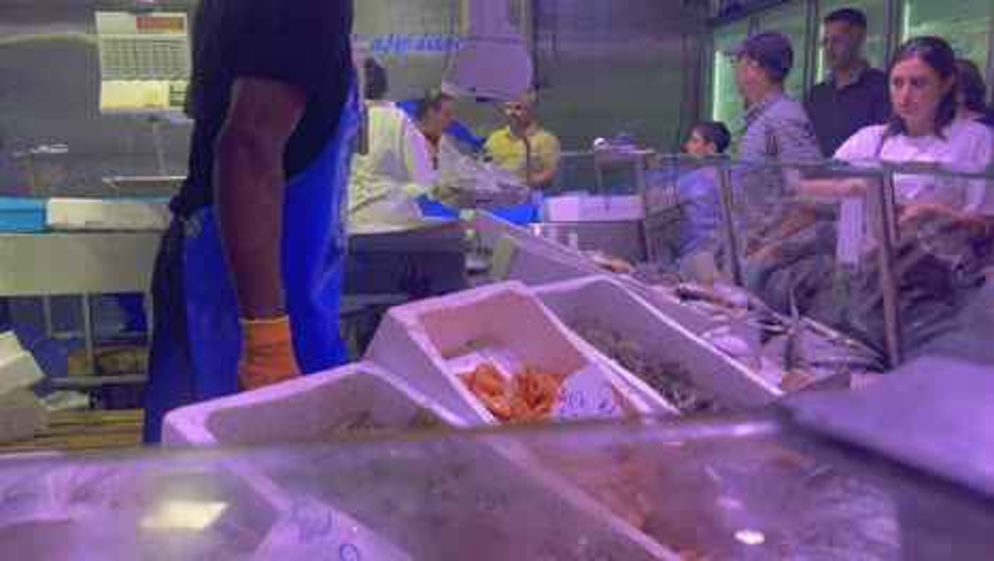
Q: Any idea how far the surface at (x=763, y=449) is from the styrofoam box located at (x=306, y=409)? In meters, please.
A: 0.60 m.
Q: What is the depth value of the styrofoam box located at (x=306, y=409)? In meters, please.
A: 1.58 m.
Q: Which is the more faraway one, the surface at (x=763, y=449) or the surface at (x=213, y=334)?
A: The surface at (x=213, y=334).
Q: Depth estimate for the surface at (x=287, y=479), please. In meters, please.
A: 1.24 m.
